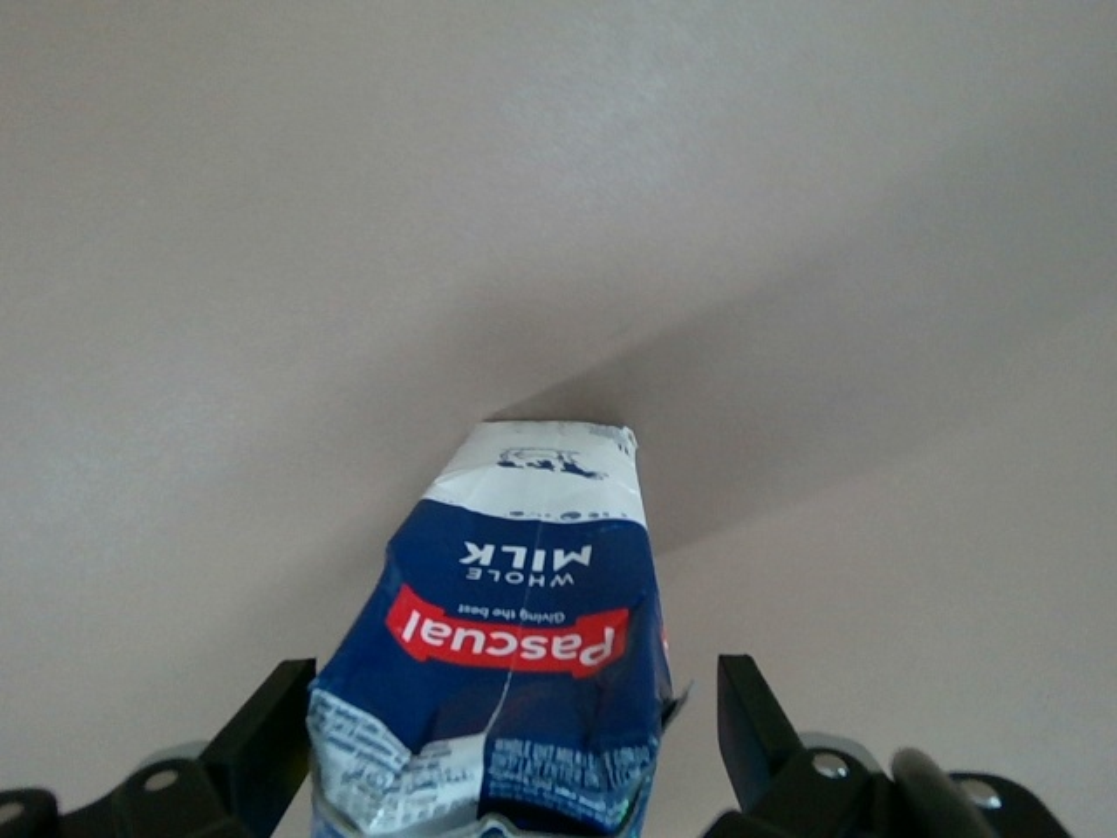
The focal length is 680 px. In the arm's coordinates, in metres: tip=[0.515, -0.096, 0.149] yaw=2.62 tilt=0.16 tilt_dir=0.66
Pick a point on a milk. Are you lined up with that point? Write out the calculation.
Milk: at (515, 645)
Spot straight below the gripper: (556, 462)
Error right in the image ≈ 0.001 m
Error up in the image ≈ 0.016 m, after correcting for the viewing angle (in raw pixels, the point is below the landing spot)
Image right, in the arm's axes = (cos(yaw), sin(yaw)) = (cos(2.62), sin(2.62)) = (-0.867, 0.498)
Image up, in the arm's axes = (-sin(yaw), cos(yaw)) = (-0.498, -0.867)
Move = error right × image right + error up × image up = 0.001 × (-0.867, 0.498) + 0.016 × (-0.498, -0.867) = (-0.009, -0.013) m
New position = tip + move = (0.515, -0.096) + (-0.009, -0.013) = (0.506, -0.109) m
Length of the move = √((-0.009)² + (-0.013)²) = 0.016 m
Lined up (within 0.02 m)? 0.016 < 0.02, so yes
